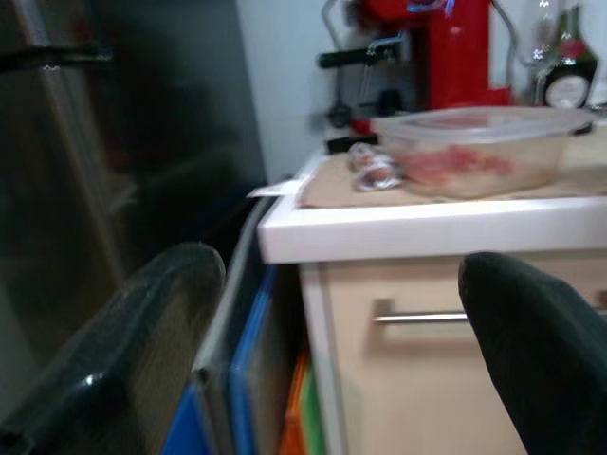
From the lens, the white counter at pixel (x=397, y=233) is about 304mm away.
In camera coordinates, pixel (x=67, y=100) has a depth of 291mm.
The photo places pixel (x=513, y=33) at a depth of 651mm.
